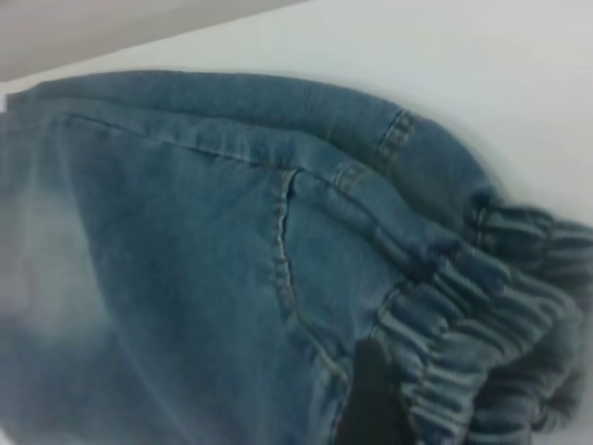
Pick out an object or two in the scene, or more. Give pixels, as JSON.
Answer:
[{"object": "gathered waistband", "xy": [473, 342]}]

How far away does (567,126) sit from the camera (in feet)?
0.730

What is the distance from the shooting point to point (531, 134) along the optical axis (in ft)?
0.754

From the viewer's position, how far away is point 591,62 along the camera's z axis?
0.220 m

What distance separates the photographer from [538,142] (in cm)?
22.8

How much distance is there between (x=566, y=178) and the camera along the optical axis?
0.219 meters

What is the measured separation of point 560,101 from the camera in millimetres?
225

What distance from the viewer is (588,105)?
0.219 meters
